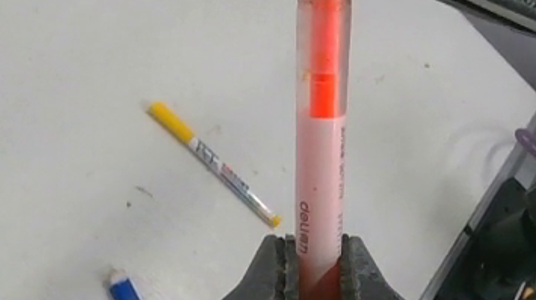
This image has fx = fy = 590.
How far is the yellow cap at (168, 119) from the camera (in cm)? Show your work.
Physical size ≈ 4.2 cm
Opposite edges: (151, 104), (191, 139)
Apparent size = √((191 - 151)² + (139 - 104)²) = 53 px
Distance from the camera = focal length × physical size / apparent size = 590 × 4.2 / 53 = 46.8 cm
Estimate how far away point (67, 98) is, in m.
0.454
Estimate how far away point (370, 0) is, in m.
0.680
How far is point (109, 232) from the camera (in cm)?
42.7
